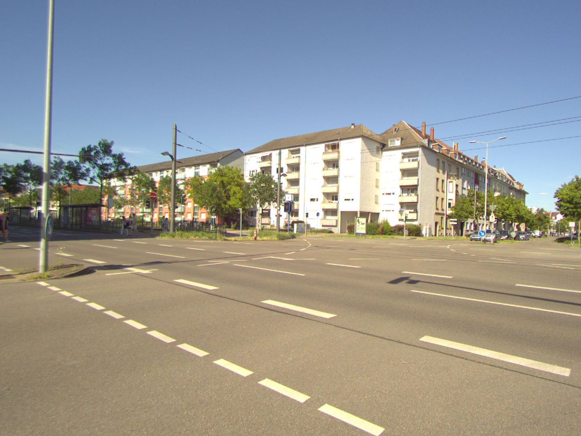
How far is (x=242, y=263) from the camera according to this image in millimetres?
11756

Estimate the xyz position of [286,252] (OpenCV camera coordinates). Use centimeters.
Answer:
(-16, 147, 1602)

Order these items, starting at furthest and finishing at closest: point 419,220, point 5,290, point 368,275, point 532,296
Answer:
point 419,220 > point 368,275 > point 532,296 > point 5,290

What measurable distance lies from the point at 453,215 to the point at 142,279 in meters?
58.7

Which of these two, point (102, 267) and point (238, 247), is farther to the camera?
point (238, 247)

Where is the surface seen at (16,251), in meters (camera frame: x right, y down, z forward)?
(-10.27, 1.23, 13.50)

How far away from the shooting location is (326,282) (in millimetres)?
8662

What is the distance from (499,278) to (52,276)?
11315 millimetres

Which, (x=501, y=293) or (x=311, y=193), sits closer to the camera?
(x=501, y=293)

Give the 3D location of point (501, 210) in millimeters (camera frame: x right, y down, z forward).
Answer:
(42143, -1374, 73008)

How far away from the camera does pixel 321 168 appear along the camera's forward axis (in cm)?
6095

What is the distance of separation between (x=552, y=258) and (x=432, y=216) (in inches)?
1898

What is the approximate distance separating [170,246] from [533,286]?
49.5 feet

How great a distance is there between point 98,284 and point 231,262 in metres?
4.91

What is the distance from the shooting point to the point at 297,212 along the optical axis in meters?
64.8

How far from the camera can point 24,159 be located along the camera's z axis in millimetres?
53768

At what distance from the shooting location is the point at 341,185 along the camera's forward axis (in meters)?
59.0

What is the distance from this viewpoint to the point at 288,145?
6662 cm

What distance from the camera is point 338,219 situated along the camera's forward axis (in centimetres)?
5930

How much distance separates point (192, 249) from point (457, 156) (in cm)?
7412

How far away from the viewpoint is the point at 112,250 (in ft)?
49.8

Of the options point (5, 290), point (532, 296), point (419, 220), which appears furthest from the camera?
point (419, 220)

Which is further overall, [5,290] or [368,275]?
[368,275]
